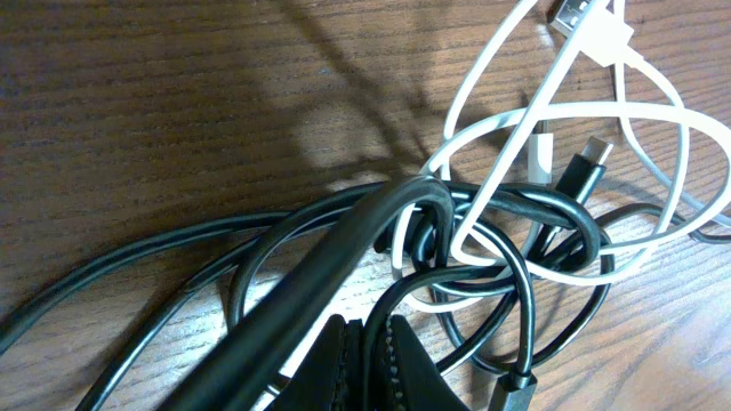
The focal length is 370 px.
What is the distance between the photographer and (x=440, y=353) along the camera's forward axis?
0.143m

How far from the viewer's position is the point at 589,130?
147 millimetres

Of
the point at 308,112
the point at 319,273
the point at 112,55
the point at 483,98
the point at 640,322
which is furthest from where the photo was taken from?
the point at 640,322

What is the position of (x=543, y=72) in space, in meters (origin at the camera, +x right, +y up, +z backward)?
(0.062, 0.047, -0.130)

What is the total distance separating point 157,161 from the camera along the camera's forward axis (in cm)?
8.8

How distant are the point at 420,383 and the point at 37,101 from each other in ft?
0.312

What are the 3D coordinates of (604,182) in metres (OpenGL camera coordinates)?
(0.102, 0.010, -0.158)

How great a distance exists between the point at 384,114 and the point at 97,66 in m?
0.070

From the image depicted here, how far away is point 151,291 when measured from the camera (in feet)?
0.313

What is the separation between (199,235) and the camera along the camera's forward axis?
0.095m

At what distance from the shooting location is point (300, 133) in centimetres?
10.1

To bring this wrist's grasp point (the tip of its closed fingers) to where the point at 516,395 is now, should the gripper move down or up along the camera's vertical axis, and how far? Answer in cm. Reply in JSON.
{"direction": "down", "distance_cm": 4.1}

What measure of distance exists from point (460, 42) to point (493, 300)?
9.7cm

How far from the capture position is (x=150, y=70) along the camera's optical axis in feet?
0.274

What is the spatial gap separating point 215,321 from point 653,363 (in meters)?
0.249

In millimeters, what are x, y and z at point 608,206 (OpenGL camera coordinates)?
(106, 0, -163)

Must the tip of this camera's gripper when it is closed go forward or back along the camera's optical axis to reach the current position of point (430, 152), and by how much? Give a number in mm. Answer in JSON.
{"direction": "forward", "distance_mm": 24}

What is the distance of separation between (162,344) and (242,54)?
7.9cm

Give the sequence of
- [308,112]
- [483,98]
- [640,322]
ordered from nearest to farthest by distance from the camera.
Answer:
[308,112]
[483,98]
[640,322]

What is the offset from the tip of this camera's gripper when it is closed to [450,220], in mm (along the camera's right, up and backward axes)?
(23, 30, -5)

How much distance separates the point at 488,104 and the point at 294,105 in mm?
65

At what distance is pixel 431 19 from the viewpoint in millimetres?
108

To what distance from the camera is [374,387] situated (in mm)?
75

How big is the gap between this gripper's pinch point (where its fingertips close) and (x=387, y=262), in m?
0.032

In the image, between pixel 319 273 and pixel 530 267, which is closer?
pixel 319 273

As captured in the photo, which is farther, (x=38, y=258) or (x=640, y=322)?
(x=640, y=322)
